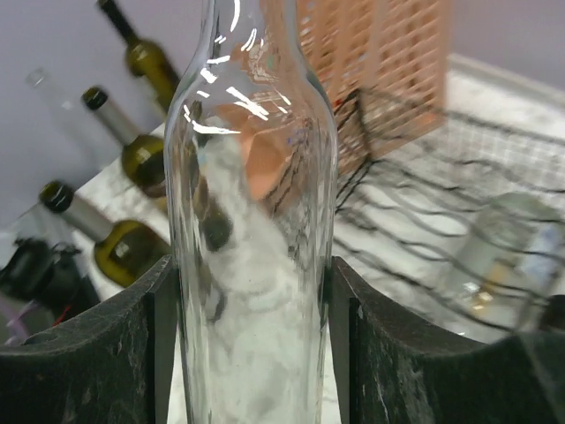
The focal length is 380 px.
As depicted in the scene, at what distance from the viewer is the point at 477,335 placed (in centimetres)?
42.3

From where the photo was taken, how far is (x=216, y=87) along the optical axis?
0.348 feet

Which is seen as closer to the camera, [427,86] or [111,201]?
[427,86]

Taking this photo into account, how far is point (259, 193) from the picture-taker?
111 millimetres

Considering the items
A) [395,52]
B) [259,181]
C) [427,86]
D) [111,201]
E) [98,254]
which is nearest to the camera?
[259,181]

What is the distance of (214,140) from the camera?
106mm

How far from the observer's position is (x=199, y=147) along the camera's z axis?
4.23 inches

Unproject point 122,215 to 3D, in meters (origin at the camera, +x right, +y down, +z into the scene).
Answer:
(-0.308, 0.006, 0.726)

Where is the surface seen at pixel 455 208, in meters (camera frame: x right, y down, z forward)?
(0.235, -0.004, 0.527)

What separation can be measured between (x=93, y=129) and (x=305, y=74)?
2.670ft

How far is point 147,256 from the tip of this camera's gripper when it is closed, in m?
0.299

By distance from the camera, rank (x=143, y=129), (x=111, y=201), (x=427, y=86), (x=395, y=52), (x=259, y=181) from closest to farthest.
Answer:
(x=259, y=181) < (x=395, y=52) < (x=427, y=86) < (x=111, y=201) < (x=143, y=129)

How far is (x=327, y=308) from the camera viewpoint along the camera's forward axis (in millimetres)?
140

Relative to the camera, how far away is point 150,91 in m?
0.653

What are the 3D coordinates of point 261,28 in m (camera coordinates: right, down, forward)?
(-0.006, -0.051, 0.106)

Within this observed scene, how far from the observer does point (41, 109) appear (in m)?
0.721

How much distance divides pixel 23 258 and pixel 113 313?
0.563 m

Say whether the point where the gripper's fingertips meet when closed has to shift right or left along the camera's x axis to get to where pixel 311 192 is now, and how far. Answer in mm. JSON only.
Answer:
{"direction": "right", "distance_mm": 18}

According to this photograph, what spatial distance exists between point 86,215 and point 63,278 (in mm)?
322

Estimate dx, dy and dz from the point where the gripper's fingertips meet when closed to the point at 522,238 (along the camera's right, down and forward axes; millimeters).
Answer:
(252, 8, 243)

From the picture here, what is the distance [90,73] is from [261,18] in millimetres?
769

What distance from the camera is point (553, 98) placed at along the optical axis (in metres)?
0.585

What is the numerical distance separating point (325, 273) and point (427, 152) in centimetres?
52.0

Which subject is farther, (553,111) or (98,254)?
(553,111)

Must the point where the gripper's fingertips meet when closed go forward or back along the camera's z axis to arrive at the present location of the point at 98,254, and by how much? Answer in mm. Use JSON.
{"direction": "forward", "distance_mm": 251}

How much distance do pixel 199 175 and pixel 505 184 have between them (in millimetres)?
530

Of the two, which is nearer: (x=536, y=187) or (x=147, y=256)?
(x=147, y=256)
